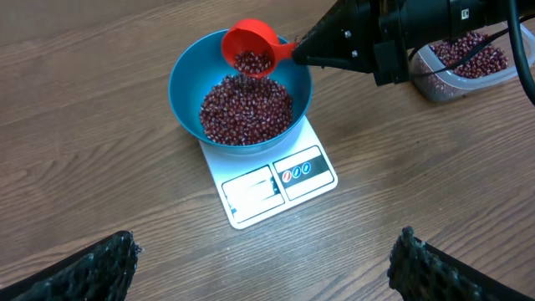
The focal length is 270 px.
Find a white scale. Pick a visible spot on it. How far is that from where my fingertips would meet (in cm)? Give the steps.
Where the fingertips would meet: pixel (266, 247), depth: about 9.5 cm
White scale: pixel (268, 180), depth: about 35.7 cm
Ahead = object depth - fingertip depth = 35.7 - 9.5 = 26.2 cm
Right of the fingertips: about 0.1 cm
Down from the fingertips: about 0.4 cm
Total distance = sqrt(ahead^2 + right^2 + down^2) = sqrt(26.2^2 + 0.1^2 + 0.4^2) = 26.2 cm
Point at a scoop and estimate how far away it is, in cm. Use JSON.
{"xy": [252, 37], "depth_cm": 27.8}
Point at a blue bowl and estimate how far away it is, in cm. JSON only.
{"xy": [201, 69], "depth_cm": 36.1}
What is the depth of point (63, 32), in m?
0.48
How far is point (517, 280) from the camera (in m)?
0.33
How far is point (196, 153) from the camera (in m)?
0.39
